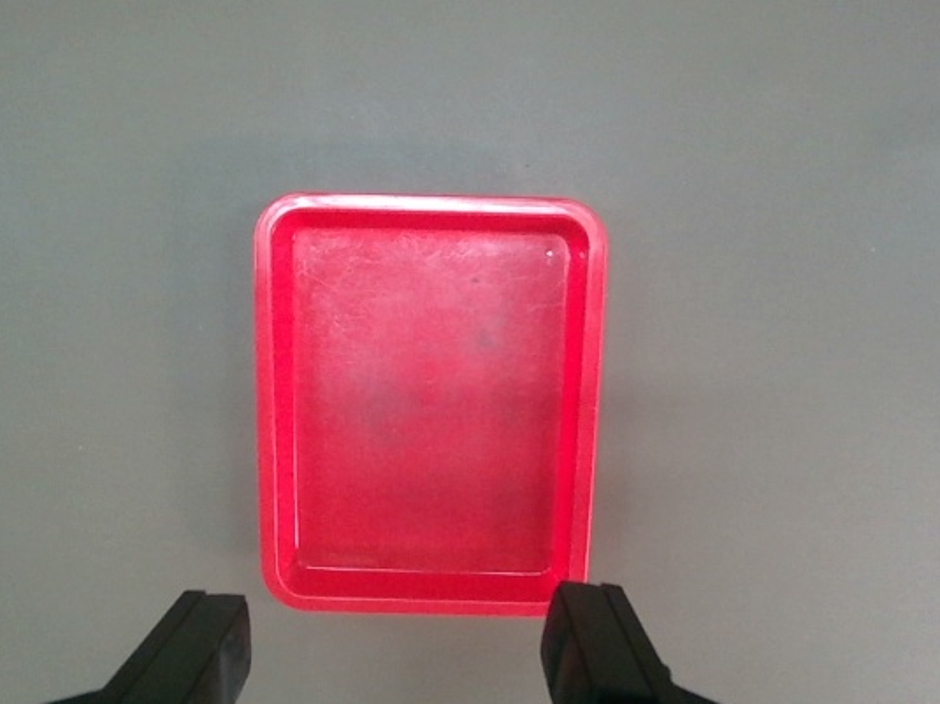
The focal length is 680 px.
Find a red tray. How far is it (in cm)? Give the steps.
Pixel: (427, 329)
Opposite edges: (422, 611), (430, 197)
Size in pixels = √((430 − 422)² + (611 − 197)²) = 414 px
True size ≈ 32.9 cm
Depth = focal length × true size ÷ size in pixels = 680 × 32.9 ÷ 414 = 54.0 cm
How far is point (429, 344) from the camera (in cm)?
54.7
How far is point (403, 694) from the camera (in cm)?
60.0
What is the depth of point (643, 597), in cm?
58.2
